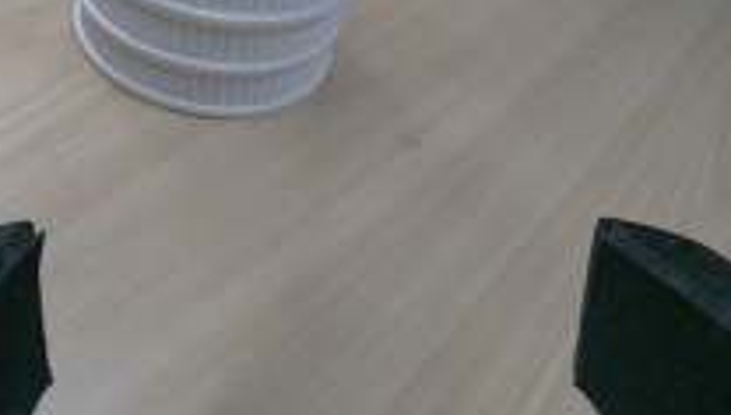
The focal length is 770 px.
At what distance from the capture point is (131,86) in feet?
0.659

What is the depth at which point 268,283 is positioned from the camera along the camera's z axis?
0.178 metres

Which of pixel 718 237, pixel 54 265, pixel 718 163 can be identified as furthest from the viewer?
pixel 718 163

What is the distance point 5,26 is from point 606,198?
182 mm

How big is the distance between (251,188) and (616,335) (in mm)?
118

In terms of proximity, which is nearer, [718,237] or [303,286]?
[303,286]

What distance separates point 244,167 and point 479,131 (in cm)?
7.7

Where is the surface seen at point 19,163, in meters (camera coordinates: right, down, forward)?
(-0.085, -0.011, 0.178)

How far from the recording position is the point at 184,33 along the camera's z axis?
18.7 centimetres

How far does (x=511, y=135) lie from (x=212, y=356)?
124 mm

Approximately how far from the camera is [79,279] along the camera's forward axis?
0.533 feet

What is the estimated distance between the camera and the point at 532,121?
251mm

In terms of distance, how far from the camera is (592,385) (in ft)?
0.330

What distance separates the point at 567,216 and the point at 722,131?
8.6 cm

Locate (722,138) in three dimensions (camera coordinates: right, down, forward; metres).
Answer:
(0.116, -0.023, 0.275)

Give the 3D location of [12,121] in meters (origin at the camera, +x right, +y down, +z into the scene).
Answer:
(-0.091, -0.022, 0.186)

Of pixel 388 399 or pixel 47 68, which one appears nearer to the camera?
pixel 388 399

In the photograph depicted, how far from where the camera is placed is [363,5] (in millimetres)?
268

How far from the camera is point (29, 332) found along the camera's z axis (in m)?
0.088

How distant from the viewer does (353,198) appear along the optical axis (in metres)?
0.205

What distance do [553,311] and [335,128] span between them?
0.076 metres

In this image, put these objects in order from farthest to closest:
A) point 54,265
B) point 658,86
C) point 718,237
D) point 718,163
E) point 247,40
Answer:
point 658,86, point 718,163, point 718,237, point 247,40, point 54,265

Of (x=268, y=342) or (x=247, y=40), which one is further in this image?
(x=247, y=40)
